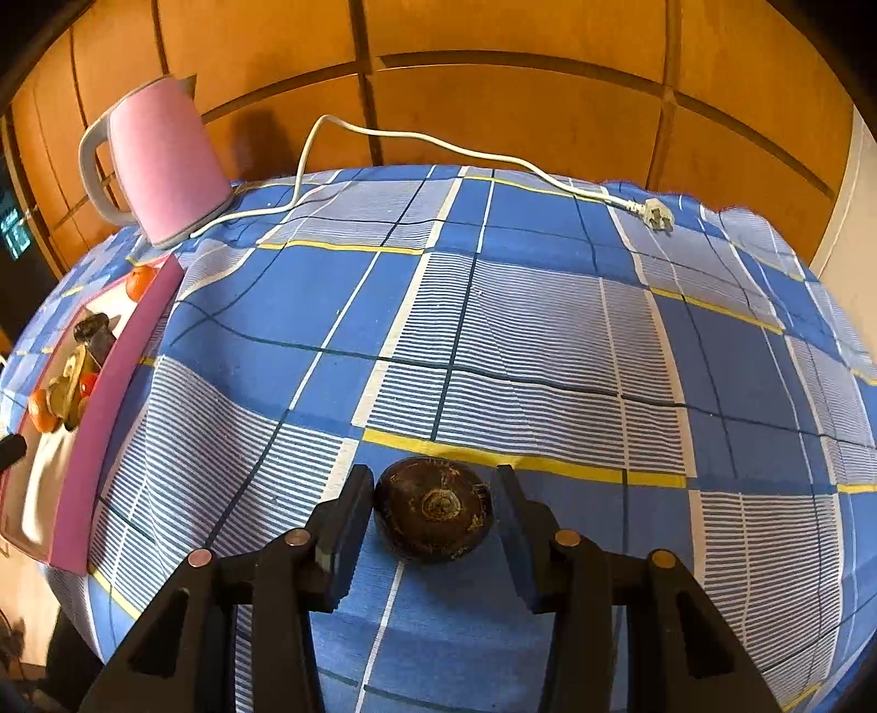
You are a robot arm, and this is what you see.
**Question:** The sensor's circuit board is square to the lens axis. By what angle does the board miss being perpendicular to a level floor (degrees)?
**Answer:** Approx. 50 deg

